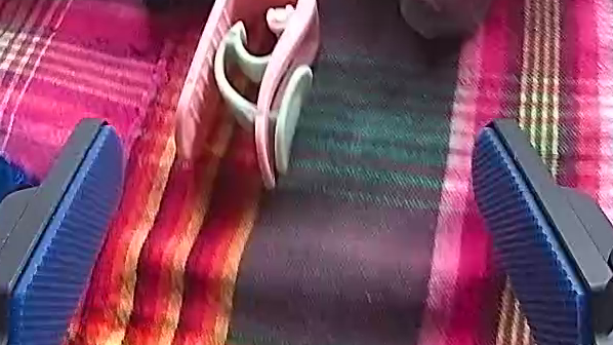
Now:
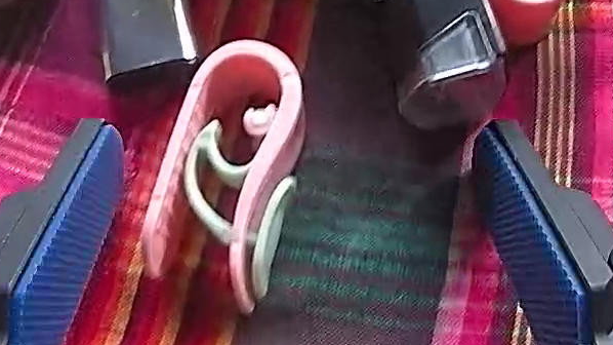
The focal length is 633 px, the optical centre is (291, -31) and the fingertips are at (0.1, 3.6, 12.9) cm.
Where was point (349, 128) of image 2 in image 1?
[357, 35]
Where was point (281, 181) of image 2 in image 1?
[299, 67]
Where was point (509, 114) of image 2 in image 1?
[499, 23]
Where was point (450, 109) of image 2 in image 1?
[446, 18]
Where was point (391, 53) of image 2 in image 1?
out of view
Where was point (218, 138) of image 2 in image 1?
[243, 36]
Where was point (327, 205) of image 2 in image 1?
[339, 100]
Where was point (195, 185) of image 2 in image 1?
[222, 74]
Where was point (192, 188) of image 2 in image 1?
[219, 77]
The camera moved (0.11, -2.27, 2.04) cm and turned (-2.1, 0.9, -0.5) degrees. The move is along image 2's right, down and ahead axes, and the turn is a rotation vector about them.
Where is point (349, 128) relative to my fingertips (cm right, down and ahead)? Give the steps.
In image 1: (357, 35)
Lens distortion: small
With the camera's turn undone = (357, 35) rotated by (2.1, -0.9, 0.5) degrees = (346, 12)
Shift in y = 12 - 128 = -116 px
Pixels from centre = 12 - (-31) = 43 px
Depth = (focal length * move down - pixels from centre * move ahead) / shift = (633 * (-2.27) - 43 * 2.04) / (-116) = (-1436.91 - 87.72) / (-116) = -1524.63 / (-116) = 13.1 cm
Right of the camera = (x - centre x) * depth / focal length = (349 - 291) * 13.1 / 633 = 1.2 cm
Down from the camera = (y - centre y) * depth / focal length = (128 - (-31)) * 13.1 / 633 = 3.3 cm
Offset = (right, down, depth) - fingertips = (1.2, 3.3, 13.1) - (0.1, 3.6, 12.9) = (1.1, -0.3, 0.2) cm
Between the fingers? yes
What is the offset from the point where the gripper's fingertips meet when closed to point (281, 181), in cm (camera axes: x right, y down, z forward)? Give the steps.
In image 1: (299, 67)
Lens distortion: small
With the camera's turn undone = (299, 67) rotated by (2.1, -0.9, 0.5) degrees = (288, 43)
Shift in y = 43 - 181 = -138 px
Pixels from centre = 43 - (-31) = 74 px
Depth = (focal length * move down - pixels from centre * move ahead) / shift = (633 * (-2.27) - 74 * 2.04) / (-138) = (-1436.91 - 150.96) / (-138) = -1587.87 / (-138) = 11.5 cm
Right of the camera = (x - centre x) * depth / focal length = (281 - 291) * 11.5 / 633 = -0.2 cm
Down from the camera = (y - centre y) * depth / focal length = (181 - (-31)) * 11.5 / 633 = 3.9 cm
Offset = (right, down, depth) - fingertips = (-0.2, 3.9, 11.5) - (0.1, 3.6, 12.9) = (-0.3, 0.3, -1.4) cm
Between the fingers? yes
